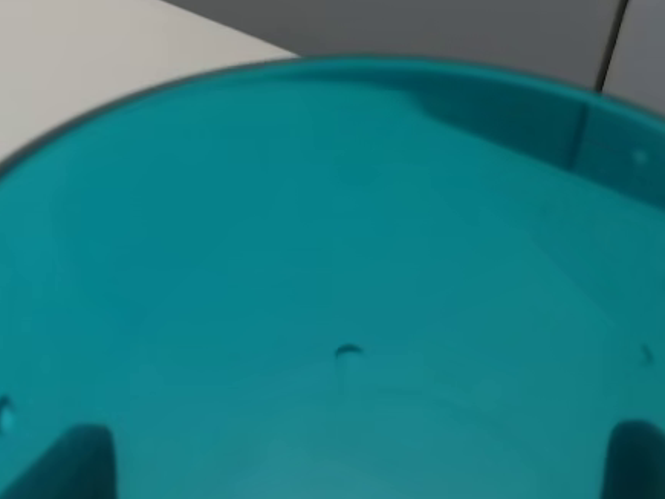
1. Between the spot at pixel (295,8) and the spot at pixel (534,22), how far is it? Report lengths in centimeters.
The distance is about 14.2 centimeters.
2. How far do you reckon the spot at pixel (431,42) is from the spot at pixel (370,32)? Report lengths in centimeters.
Somewhere around 3.7 centimeters.
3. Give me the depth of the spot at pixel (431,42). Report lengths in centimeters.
It's roughly 50.6 centimeters from the lens.
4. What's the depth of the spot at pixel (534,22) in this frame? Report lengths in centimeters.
Looks like 47.0 centimeters.
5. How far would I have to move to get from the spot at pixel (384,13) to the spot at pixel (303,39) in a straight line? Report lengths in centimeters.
The distance is about 6.0 centimeters.
